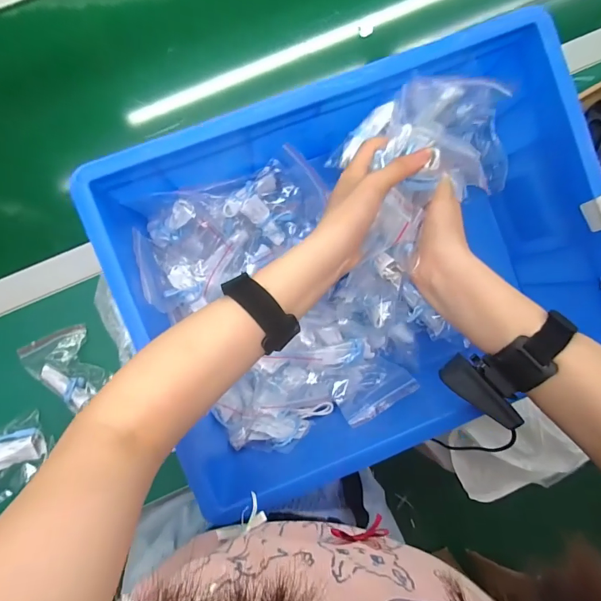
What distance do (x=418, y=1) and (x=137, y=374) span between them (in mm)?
1078

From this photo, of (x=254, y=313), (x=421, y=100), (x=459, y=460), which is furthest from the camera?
(x=459, y=460)

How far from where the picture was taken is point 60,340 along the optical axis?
496mm

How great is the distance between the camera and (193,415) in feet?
0.917

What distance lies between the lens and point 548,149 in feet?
1.364

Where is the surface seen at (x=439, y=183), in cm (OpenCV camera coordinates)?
(11.7, -9.8, 33.7)

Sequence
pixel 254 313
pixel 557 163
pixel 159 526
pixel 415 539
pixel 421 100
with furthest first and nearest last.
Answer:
pixel 415 539, pixel 159 526, pixel 557 163, pixel 421 100, pixel 254 313

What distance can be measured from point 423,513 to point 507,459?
0.575 metres

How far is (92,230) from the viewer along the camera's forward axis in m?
0.349

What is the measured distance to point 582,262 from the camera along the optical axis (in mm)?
427

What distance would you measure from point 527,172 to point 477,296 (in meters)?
0.228

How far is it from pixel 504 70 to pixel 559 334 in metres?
0.305

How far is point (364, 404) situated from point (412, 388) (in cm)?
5.6

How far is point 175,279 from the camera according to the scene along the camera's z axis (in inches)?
17.88

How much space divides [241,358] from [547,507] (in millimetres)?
1164

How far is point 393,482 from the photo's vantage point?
1341mm

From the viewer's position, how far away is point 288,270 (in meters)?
0.302

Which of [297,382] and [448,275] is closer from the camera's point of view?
[448,275]

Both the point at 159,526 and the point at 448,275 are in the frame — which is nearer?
the point at 448,275

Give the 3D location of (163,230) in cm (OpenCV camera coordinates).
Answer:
(-15.6, -7.9, 45.2)

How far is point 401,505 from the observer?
52.51 inches

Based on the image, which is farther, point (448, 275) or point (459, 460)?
point (459, 460)

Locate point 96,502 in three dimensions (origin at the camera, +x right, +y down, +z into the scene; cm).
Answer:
(-10.5, 10.4, 20.1)
